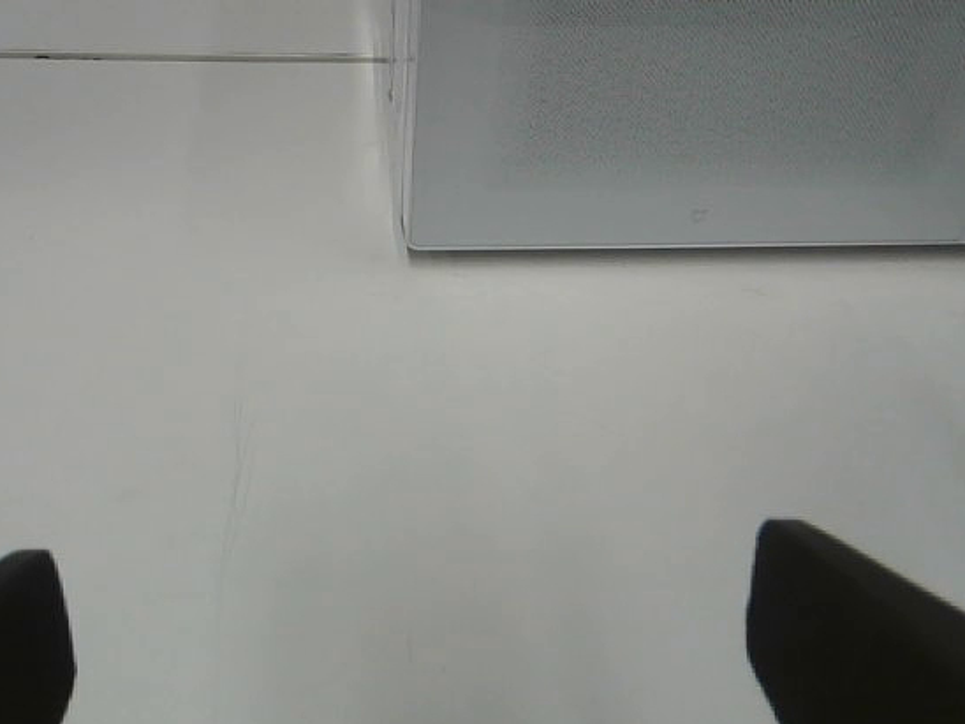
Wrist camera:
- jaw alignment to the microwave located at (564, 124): right: 0.089 m and up: 0.036 m
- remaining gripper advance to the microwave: 0.398 m
